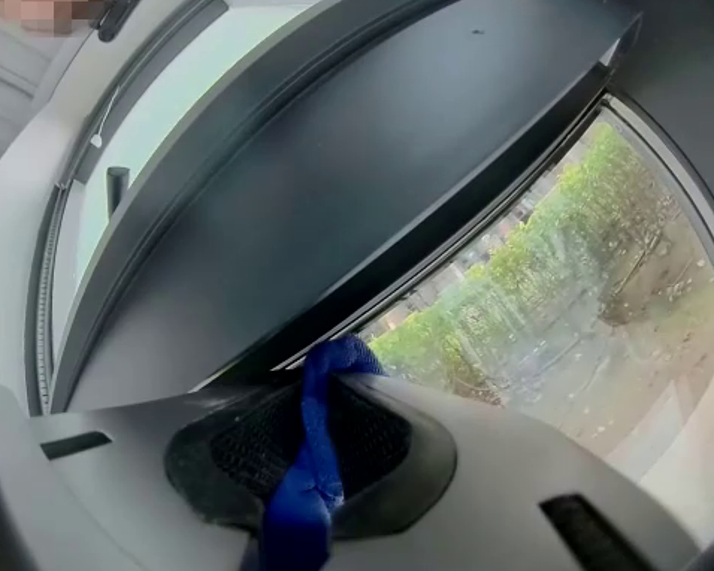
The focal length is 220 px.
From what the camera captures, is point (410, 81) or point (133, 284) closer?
point (410, 81)

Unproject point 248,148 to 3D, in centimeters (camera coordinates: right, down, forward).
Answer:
(-3.9, -5.0, 6.7)

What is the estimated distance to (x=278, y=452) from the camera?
83mm

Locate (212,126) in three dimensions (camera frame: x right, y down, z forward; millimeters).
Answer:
(-50, -57, 58)

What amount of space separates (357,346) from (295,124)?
9.9cm

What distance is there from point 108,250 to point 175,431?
8.8 centimetres

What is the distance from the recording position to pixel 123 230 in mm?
64

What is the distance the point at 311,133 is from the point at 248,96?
29 mm

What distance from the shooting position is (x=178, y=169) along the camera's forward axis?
62 millimetres

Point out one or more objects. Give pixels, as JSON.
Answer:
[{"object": "blue cloth", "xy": [306, 482]}]

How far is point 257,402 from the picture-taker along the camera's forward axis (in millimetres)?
70

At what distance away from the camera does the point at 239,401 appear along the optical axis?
66mm

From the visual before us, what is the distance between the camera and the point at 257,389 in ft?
0.258

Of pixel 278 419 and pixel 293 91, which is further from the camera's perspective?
pixel 278 419

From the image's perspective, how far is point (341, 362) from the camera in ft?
0.351

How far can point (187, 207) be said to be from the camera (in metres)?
0.073
